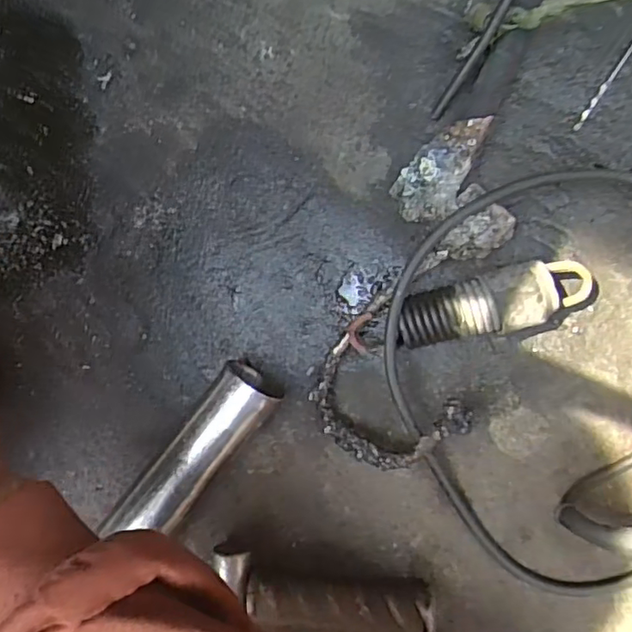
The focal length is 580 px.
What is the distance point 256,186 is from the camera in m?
0.323

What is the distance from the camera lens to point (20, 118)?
334 millimetres

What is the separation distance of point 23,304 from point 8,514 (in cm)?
15.7

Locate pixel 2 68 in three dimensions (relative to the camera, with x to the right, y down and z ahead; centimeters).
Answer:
(-18.5, -14.6, 33.7)

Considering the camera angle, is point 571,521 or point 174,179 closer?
point 571,521

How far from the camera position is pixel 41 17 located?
33.3 centimetres

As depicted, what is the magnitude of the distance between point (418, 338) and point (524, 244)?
0.077 m

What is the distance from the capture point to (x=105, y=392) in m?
0.335

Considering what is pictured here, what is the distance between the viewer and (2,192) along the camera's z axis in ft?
1.103

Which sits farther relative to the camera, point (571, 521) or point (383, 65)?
point (383, 65)

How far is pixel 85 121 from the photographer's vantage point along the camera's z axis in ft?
1.085

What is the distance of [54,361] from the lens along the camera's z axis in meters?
0.336

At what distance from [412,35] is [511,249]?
0.126 metres

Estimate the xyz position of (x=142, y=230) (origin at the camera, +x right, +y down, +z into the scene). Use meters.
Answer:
(-0.099, -0.049, 0.331)

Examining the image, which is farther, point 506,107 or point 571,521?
point 506,107

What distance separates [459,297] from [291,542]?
0.161 m

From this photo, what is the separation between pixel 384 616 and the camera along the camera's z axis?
0.296 meters

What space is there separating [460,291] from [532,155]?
0.085 m

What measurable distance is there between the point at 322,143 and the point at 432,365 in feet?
0.444

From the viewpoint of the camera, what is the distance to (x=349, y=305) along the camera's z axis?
0.318 metres

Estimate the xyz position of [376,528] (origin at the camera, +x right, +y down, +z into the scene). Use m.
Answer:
(0.032, 0.114, 0.319)
